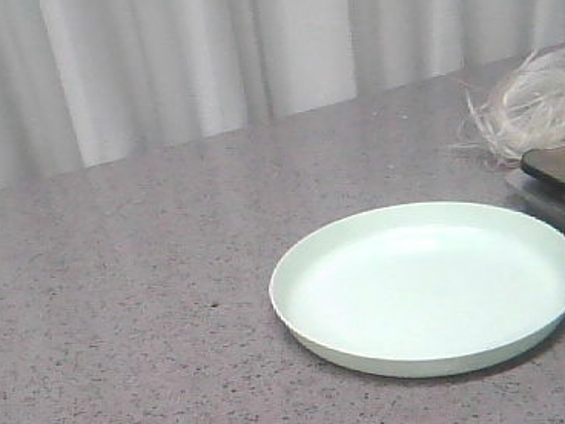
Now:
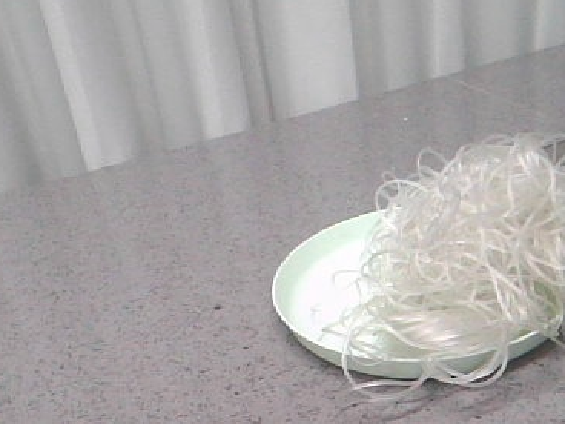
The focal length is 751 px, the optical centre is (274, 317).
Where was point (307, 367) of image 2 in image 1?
[305, 365]
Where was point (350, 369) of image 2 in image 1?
[348, 367]
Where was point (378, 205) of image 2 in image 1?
[377, 203]
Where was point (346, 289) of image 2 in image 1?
[345, 286]
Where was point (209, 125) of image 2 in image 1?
[207, 122]
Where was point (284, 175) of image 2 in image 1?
[282, 173]
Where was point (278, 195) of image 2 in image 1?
[276, 193]
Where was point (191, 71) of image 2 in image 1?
[189, 68]
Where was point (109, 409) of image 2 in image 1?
[106, 406]
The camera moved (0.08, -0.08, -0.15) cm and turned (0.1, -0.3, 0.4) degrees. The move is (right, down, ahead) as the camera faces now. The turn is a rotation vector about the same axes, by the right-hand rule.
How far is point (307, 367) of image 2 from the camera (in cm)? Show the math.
In image 1: (305, 365)
Lens distortion: small
With the camera's turn undone = (305, 365) rotated by (-0.1, 0.3, -0.4) degrees = (309, 366)
Parallax in x = 309 - 307 = 2 px, too small to triangulate
Estimated depth: about 43.1 cm
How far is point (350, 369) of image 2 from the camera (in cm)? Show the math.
In image 1: (348, 367)
Lens distortion: small
With the camera's turn undone = (348, 367) rotated by (-0.1, 0.3, -0.4) degrees = (352, 368)
Parallax in x = 352 - 350 = 2 px, too small to triangulate
Estimated depth: about 41.7 cm
